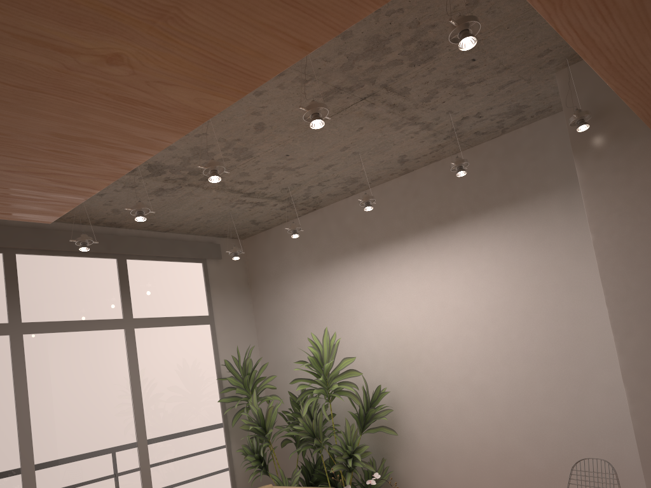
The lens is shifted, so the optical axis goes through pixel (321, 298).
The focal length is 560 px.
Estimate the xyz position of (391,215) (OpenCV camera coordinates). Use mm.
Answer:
(667, -790, 5354)

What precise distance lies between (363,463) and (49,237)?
134 inches

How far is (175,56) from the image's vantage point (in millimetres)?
1505

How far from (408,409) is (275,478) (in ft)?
4.69

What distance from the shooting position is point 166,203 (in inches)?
197

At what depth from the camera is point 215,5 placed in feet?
4.36

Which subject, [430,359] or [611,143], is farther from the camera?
[430,359]

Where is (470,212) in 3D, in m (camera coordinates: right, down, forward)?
(1.28, -0.74, 4.82)

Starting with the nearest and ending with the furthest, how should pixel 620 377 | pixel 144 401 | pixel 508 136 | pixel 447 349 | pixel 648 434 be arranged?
pixel 648 434
pixel 620 377
pixel 508 136
pixel 447 349
pixel 144 401

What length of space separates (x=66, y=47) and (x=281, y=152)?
2.94 meters

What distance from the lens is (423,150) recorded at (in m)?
4.69

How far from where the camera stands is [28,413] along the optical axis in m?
4.56

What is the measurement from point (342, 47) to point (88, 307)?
341cm

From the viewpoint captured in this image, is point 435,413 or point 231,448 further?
point 231,448

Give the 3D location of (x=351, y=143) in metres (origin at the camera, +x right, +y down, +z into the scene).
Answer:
(0.23, -1.19, 4.32)

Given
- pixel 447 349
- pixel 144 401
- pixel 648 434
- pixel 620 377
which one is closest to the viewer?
pixel 648 434

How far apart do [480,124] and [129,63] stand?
3.41 meters

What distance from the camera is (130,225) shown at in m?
5.50

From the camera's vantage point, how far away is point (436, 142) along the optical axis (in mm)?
4567

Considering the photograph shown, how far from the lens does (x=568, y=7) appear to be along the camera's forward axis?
6.14ft

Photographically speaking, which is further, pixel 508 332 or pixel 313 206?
pixel 313 206

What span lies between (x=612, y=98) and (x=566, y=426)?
7.81 feet

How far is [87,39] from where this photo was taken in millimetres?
1378
